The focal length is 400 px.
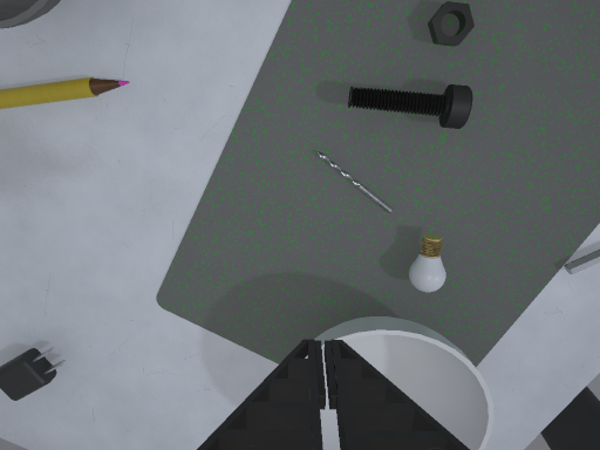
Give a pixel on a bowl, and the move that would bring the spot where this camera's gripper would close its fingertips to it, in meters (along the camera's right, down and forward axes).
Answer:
(417,375), offset (0.077, 0.068, 0.156)

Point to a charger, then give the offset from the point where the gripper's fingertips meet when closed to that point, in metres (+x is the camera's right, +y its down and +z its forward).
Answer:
[27,374], offset (-0.209, 0.071, 0.166)

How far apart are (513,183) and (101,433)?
367mm

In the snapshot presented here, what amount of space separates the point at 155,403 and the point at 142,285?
10.6 centimetres

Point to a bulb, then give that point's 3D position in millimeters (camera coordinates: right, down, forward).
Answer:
[428, 265], at (78, 25, 243)

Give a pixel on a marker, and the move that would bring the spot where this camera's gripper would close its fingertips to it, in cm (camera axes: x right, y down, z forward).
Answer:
[56, 91], offset (-14.8, -11.6, 10.1)

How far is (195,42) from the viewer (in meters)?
0.23

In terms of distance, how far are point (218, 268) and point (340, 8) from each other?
176mm

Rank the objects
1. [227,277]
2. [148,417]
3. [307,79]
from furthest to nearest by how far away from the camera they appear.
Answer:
1. [148,417]
2. [227,277]
3. [307,79]

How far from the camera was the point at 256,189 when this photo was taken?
0.831ft

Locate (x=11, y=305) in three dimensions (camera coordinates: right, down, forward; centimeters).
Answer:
(-21.4, 6.0, 29.6)

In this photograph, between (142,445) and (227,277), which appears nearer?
(227,277)

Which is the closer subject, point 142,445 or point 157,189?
point 157,189

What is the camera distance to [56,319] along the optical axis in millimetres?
298

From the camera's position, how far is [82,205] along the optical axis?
0.27m

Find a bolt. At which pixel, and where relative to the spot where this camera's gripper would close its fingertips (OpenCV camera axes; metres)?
(441, 106), offset (0.069, -0.104, 0.086)

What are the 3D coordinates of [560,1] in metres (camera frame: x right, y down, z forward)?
(0.137, -0.117, 0.209)

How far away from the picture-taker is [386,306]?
27.5cm

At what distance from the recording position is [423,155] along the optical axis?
0.24 metres

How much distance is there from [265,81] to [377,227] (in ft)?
0.37

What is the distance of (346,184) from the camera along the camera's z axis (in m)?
0.25

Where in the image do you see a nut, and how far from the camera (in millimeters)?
(462, 16), 208 millimeters

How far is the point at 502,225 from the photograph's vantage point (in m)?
0.25
